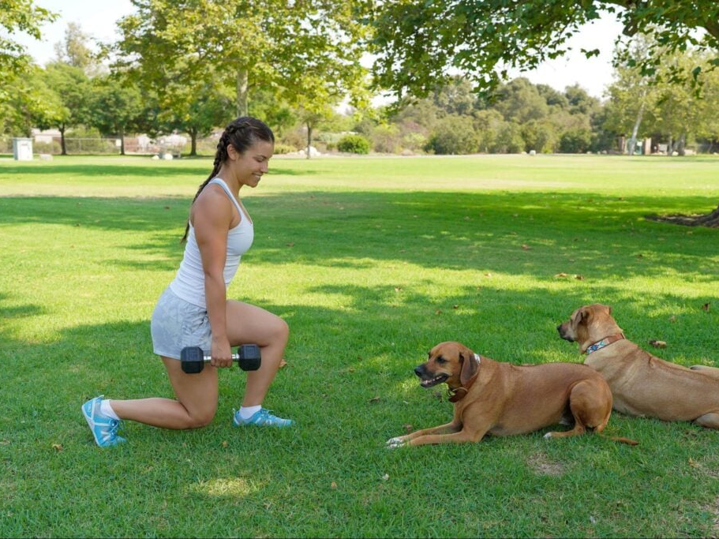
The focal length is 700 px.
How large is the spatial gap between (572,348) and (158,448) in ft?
12.9

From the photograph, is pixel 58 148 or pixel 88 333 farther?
pixel 58 148

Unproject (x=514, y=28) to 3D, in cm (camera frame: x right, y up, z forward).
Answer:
(283, 439, 1260)

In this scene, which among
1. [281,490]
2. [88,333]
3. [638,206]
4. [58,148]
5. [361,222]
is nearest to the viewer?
[281,490]

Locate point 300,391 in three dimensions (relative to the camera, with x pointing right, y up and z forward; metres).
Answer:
(-0.47, -0.97, 5.55)

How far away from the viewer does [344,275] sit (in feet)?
33.4

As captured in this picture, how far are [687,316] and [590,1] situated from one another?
21.2 ft

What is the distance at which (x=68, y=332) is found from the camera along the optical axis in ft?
23.3

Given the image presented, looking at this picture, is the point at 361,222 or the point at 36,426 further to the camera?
the point at 361,222

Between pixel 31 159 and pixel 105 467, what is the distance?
5781 centimetres

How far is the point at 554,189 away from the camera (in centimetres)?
2948

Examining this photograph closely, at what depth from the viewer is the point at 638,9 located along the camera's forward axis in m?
11.5

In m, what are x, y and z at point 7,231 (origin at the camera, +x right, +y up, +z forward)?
(-7.17, 0.77, 14.28)

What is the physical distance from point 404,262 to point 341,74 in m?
23.3

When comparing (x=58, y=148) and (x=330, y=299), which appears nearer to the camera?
(x=330, y=299)

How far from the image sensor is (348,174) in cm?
3929

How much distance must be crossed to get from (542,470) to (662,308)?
4588mm

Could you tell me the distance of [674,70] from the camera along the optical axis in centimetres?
1739

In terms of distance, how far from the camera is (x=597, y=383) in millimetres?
4661

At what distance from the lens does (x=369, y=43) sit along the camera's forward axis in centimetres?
1545

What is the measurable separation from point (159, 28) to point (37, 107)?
752 cm

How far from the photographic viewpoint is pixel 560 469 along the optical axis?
4213 millimetres

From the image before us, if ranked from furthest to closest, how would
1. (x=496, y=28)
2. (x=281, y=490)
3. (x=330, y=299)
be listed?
(x=496, y=28), (x=330, y=299), (x=281, y=490)
